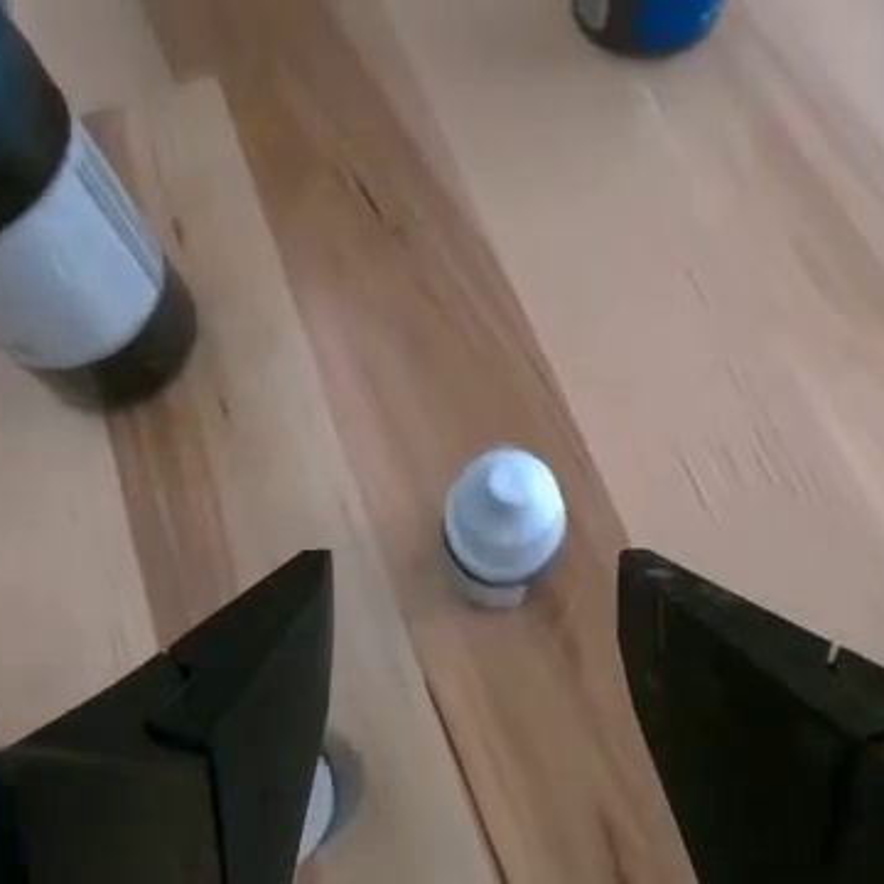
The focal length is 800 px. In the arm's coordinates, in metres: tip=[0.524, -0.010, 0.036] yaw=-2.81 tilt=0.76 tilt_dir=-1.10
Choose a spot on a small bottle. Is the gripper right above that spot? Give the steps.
Small bottle: at (507, 502)
Spot straight below the gripper: (486, 586)
Error right in the picture ≈ 0.004 m
Error up in the picture ≈ 0.009 m
Picture right, in the arm's axes = (cos(yaw), sin(yaw)) = (cos(-2.81), sin(-2.81)) = (-0.946, -0.326)
Picture up, in the arm's axes = (-sin(yaw), cos(yaw)) = (0.326, -0.946)
Move = error right * picture right + error up * picture up = 0.004 * (-0.946, -0.326) + 0.009 * (0.326, -0.946) = (-0.001, -0.010) m
New position = tip + move = (0.524, -0.010) + (-0.001, -0.010) = (0.523, -0.020) m
Length of the move = sqrt((-0.001)^2 + (-0.010)^2) = 0.010 m
Lined up (within 0.02 m)? 0.010 < 0.02, so yes
